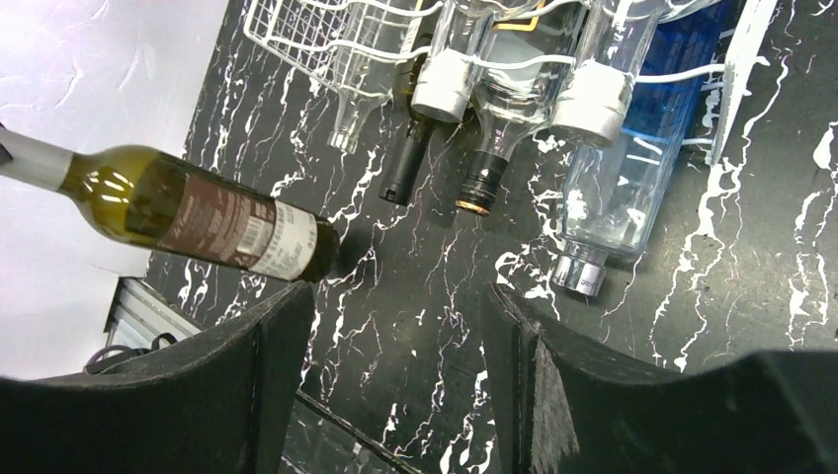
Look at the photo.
(1) If this photo were rotated 90 degrees clockwise, would the white label near 287,257 end up nearer the top or bottom?
A: top B: bottom
Solution: A
(2) Which direction, right or left in the image, do you nudge the white label near 287,257 to move it nearer the wine bottle near 155,202?
A: right B: left
Solution: B
